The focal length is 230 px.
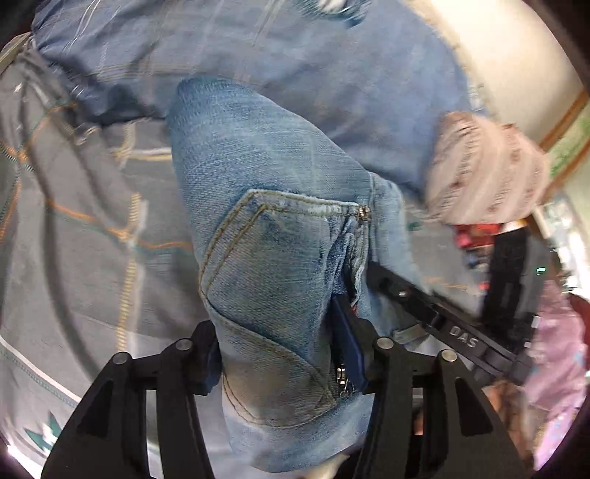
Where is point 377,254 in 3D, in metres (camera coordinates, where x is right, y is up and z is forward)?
(0.063, -0.008, 0.147)

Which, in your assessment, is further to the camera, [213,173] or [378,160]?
[378,160]

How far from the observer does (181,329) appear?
0.181 m

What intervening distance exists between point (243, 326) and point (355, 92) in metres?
0.443

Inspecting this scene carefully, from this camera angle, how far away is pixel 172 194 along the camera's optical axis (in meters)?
0.247

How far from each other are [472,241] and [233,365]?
32.74 inches

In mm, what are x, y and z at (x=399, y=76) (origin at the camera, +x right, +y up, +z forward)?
(239, 352, 338)

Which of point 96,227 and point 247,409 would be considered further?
point 96,227

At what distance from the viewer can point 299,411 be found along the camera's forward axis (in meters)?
0.087

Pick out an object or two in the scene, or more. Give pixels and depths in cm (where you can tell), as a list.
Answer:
- striped beige cushion (487, 170)
- back pocket (273, 287): 8.9 cm
- jeans (266, 236): 8.8 cm

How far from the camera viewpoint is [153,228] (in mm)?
215

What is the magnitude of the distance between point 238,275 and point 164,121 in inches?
13.49

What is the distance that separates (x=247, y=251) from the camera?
3.41 inches

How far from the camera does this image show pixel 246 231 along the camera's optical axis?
0.086 metres

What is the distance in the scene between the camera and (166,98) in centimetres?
26.8

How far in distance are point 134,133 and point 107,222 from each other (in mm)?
164

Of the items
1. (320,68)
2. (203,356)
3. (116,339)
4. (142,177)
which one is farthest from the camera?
(320,68)

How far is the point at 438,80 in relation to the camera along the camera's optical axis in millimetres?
345
